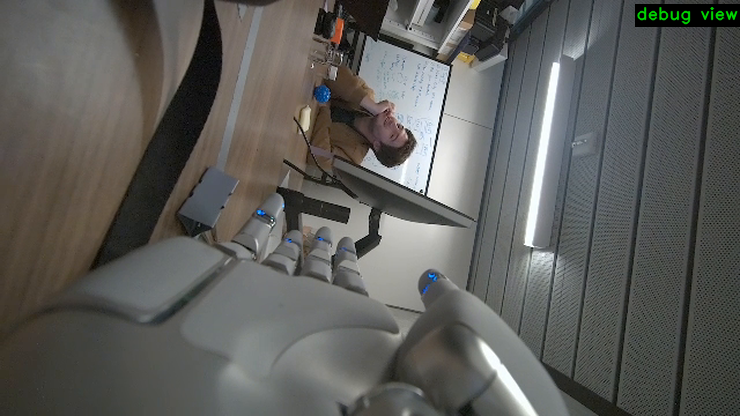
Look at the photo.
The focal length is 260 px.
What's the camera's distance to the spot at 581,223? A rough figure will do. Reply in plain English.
The camera is 1.5 meters from the spot at 581,223.
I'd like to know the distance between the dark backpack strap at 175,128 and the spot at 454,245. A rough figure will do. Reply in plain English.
The distance is about 2.5 meters.
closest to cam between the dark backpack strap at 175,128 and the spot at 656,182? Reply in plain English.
The dark backpack strap at 175,128, I think.
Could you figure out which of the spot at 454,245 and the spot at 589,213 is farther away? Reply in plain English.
The spot at 454,245 is farther.
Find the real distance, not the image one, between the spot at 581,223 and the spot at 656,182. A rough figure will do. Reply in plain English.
Close to 0.4 meters.
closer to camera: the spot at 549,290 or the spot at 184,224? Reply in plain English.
The closer one is the spot at 184,224.
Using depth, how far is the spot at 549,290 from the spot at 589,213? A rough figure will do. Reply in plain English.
~0.5 meters
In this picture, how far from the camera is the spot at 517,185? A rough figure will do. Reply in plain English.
The depth is 2.0 meters.
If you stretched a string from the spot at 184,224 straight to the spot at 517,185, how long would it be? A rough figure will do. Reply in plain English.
Approximately 2.3 meters.
